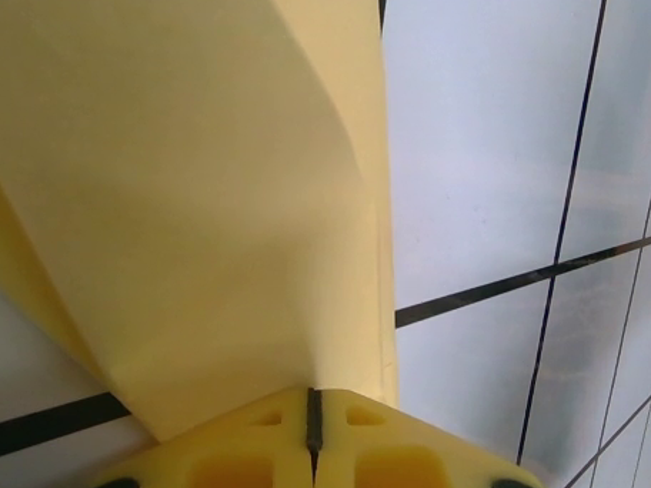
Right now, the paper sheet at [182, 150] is 0.051 meters from the gripper tips.
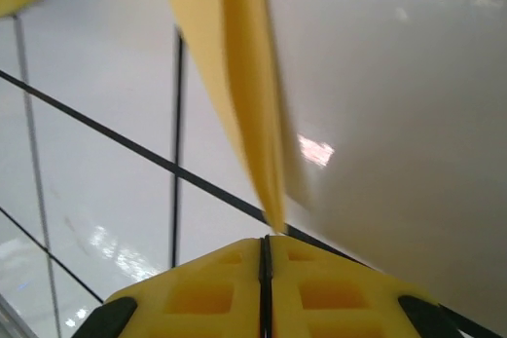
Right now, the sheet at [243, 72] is 0.046 meters from the gripper tips.
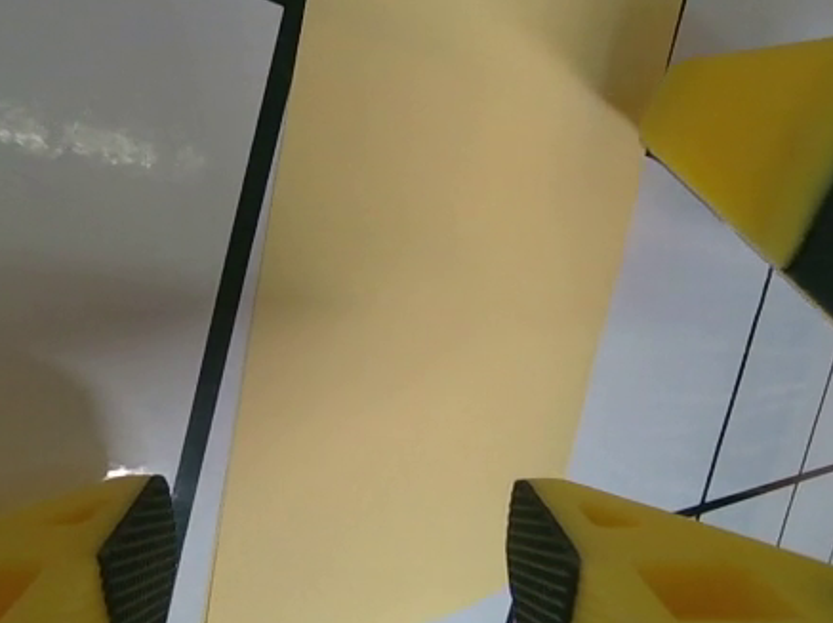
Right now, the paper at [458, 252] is 0.055 meters from the gripper tips.
